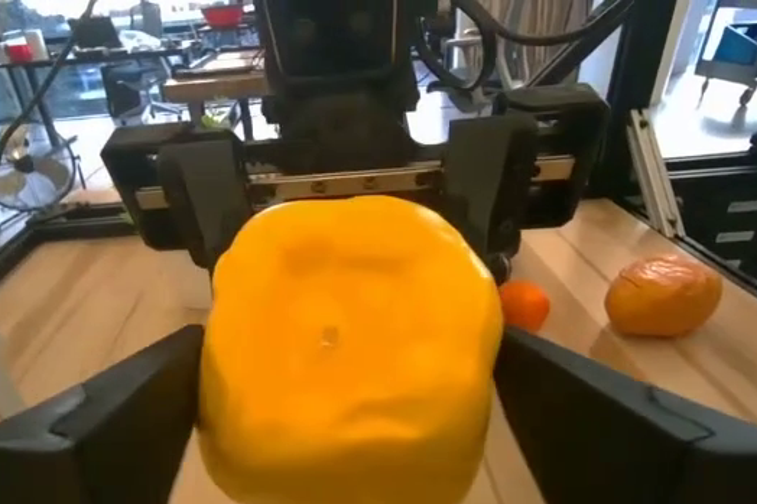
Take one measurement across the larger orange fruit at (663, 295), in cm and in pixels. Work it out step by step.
True size: about 6.0 cm
Edges: (663, 256), (663, 335)
Size in pixels = 335 - 256 = 79 px
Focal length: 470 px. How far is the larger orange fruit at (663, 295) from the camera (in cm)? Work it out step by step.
Depth = focal length * true size / size in pixels = 470 * 6.0 / 79 = 35.7 cm
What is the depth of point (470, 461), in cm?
8.7
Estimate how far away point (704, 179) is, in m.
0.571
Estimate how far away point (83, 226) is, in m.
0.595
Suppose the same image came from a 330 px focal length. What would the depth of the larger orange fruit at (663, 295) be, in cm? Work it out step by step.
Depth = focal length * true size / size in pixels = 330 * 6.0 / 79 = 25.1 cm
